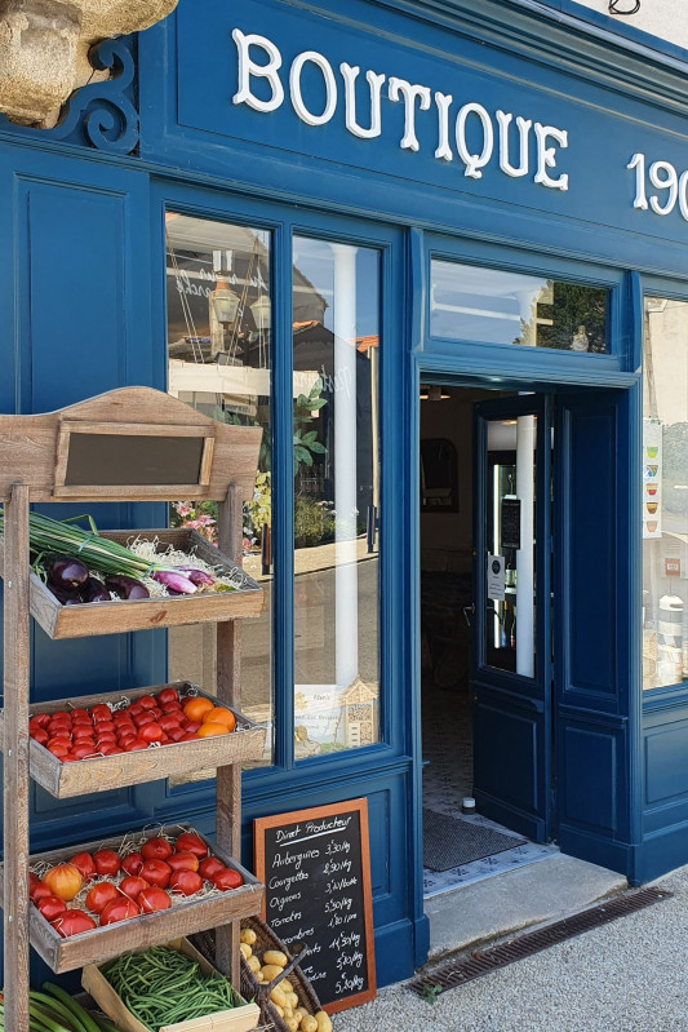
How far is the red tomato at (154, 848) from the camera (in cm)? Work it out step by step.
Edge pixels: (140, 848), (172, 848)
True size ≈ 10.0 cm
Apparent size = 172 - 140 = 32 px
Focal length ≈ 960 px
Distance from the camera = focal length × true size / apparent size = 960 × 10.0 / 32 = 300.0 cm
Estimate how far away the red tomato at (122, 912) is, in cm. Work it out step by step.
Edge pixels: (99, 917), (139, 907)
True size ≈ 11.5 cm
Apparent size = √((139 - 99)² + (917 - 907)²) = 41 px
Distance from the camera = focal length × true size / apparent size = 960 × 11.5 / 41 = 269.3 cm
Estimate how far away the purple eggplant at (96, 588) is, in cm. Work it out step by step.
Edge pixels: (79, 591), (108, 591)
True size ≈ 8.2 cm
Apparent size = 108 - 79 = 29 px
Distance from the camera = focal length × true size / apparent size = 960 × 8.2 / 29 = 271.4 cm
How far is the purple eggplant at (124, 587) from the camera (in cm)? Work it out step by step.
Edge pixels: (105, 584), (149, 593)
True size ≈ 13.1 cm
Apparent size = √((149 - 105)² + (593 - 584)²) = 45 px
Distance from the camera = focal length × true size / apparent size = 960 × 13.1 / 45 = 279.5 cm
